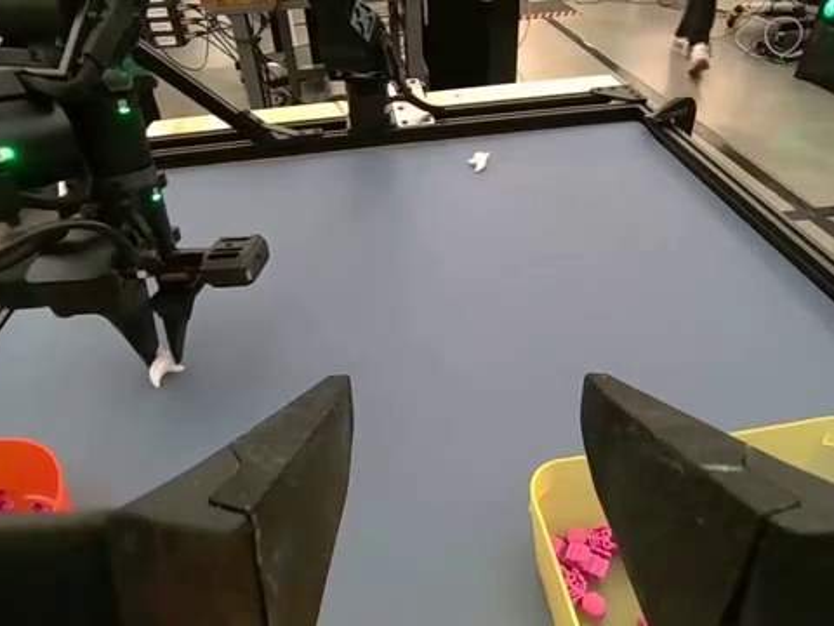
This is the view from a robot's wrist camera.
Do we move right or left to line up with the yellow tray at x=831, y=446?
Right
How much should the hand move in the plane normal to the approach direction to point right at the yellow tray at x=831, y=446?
Right 21 cm; down 12 cm
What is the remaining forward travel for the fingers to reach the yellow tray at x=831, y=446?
About 16 cm
